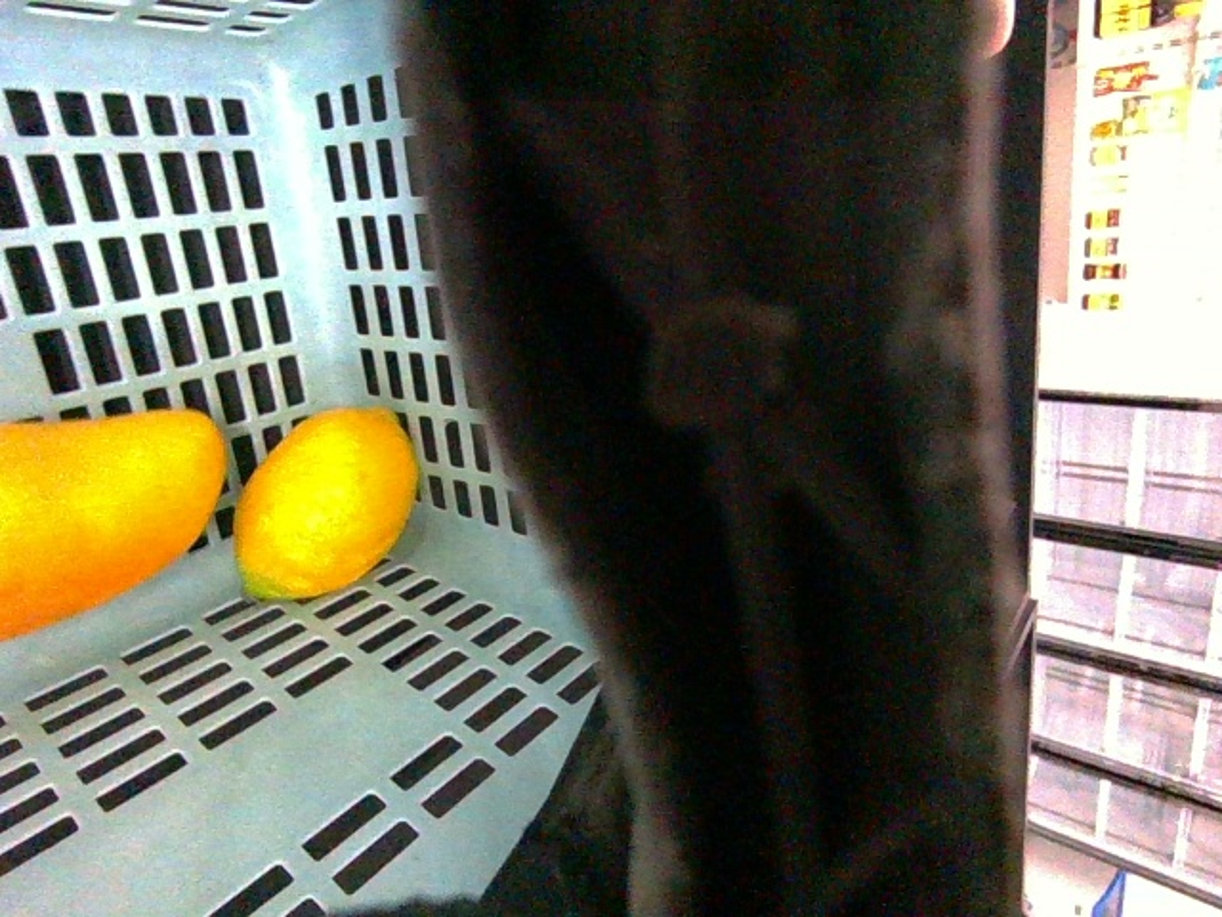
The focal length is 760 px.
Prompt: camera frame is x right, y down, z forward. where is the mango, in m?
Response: (-0.159, 0.013, 0.229)

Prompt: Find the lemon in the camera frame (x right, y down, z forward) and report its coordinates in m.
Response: (-0.107, 0.012, 0.285)

